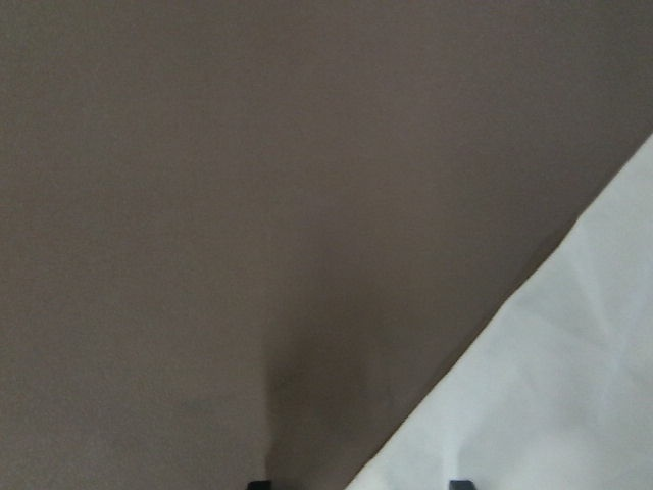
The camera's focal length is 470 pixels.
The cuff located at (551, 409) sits 16 centimetres from the camera.
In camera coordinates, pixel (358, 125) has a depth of 15 centimetres.
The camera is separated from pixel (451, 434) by 16 centimetres.
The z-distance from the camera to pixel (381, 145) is 15 centimetres.
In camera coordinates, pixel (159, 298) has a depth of 15 centimetres.
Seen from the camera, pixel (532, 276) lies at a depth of 16 centimetres.
